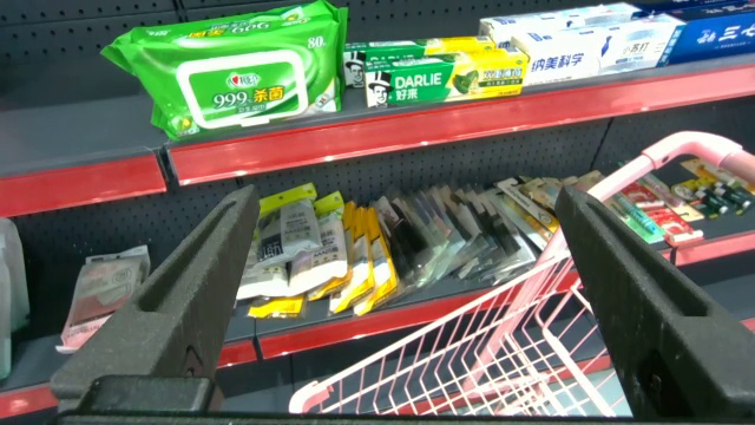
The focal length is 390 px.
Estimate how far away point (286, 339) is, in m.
0.70
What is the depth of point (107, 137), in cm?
41.7
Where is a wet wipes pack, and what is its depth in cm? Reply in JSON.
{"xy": [242, 70], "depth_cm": 35.4}
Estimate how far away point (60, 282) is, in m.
0.79
